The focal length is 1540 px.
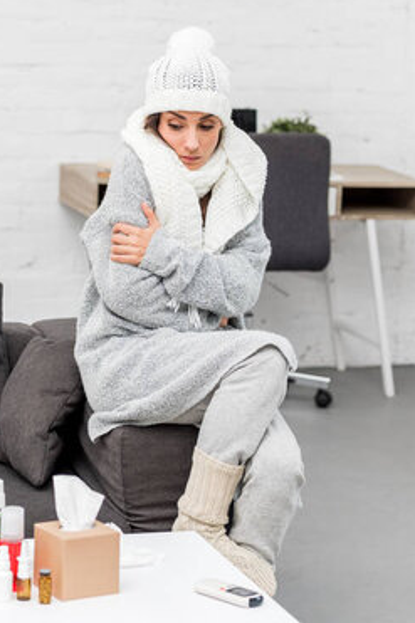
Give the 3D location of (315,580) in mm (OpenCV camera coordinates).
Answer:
(247, 617, 3552)

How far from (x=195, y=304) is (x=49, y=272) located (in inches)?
93.0

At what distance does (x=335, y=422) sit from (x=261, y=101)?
128 cm

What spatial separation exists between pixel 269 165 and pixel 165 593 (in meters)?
2.70

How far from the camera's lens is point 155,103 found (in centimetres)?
322

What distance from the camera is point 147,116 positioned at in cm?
326

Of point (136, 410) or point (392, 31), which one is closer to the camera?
point (136, 410)

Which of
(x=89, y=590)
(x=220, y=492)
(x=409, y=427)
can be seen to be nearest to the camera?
(x=89, y=590)

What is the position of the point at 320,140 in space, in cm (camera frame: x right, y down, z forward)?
(36, -55, 491)

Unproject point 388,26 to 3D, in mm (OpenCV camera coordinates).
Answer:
(669, -1054, 5690)

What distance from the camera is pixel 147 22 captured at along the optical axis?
540cm

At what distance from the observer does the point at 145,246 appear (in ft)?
10.3

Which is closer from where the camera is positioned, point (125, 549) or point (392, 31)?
point (125, 549)

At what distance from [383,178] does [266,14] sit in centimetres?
75

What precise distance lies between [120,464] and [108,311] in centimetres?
35

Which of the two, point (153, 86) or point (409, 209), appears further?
point (409, 209)

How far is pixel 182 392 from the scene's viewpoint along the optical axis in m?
2.97

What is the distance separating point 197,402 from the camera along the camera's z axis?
299 centimetres

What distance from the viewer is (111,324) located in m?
3.14

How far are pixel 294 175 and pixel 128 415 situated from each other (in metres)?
2.06

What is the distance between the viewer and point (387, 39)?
18.7 ft

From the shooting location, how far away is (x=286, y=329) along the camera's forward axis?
19.0 ft

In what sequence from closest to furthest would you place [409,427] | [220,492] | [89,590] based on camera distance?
[89,590]
[220,492]
[409,427]
